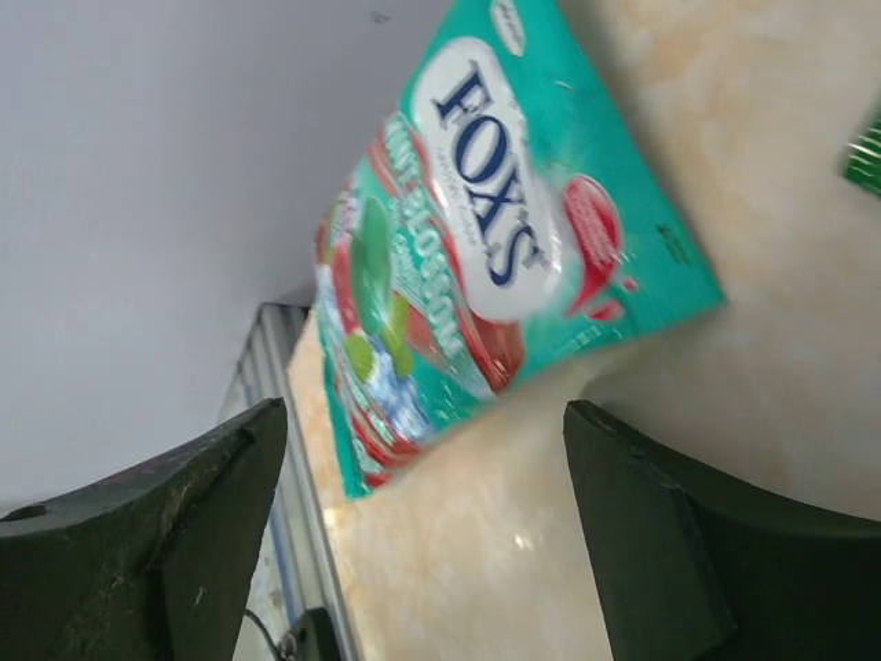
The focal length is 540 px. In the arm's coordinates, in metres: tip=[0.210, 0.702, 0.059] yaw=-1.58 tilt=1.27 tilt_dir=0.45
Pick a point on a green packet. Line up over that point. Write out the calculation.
Green packet: at (863, 150)
Spot straight below the gripper: (471, 409)
Gap right in the image ≈ 0.097 m
Gap up in the image ≈ 0.043 m
Image right, in the arm's axes = (cos(yaw), sin(yaw)) = (cos(-1.58), sin(-1.58)) = (-0.009, -1.000)
Image up, in the arm's axes = (-sin(yaw), cos(yaw)) = (1.000, -0.009)
Move = gap right × image right + gap up × image up = 0.097 × (-0.009, -1.000) + 0.043 × (1.000, -0.009) = (0.042, -0.097) m
Target = tip + move = (0.210, 0.702) + (0.042, -0.097) = (0.252, 0.605) m
Length of the move = √(0.042² + (-0.097)²) = 0.106 m
Lined up to begin with (within 0.02 m)? 0.106 ≥ 0.02, so no
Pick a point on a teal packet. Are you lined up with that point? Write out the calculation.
Teal packet: at (503, 240)
Spot straight below the gripper: (471, 409)
Gap right in the image ≈ 0.020 m
Gap up in the image ≈ 0.045 m
Image right, in the arm's axes = (cos(yaw), sin(yaw)) = (cos(-1.58), sin(-1.58)) = (-0.009, -1.000)
Image up, in the arm's axes = (-sin(yaw), cos(yaw)) = (1.000, -0.009)
Move = gap right × image right + gap up × image up = 0.020 × (-0.009, -1.000) + 0.045 × (1.000, -0.009) = (0.045, -0.020) m
Target = tip + move = (0.210, 0.702) + (0.045, -0.020) = (0.255, 0.682) m
Length of the move = √(0.045² + (-0.020)²) = 0.049 m
Lined up (within 0.02 m)? 0.049 ≥ 0.02, so no
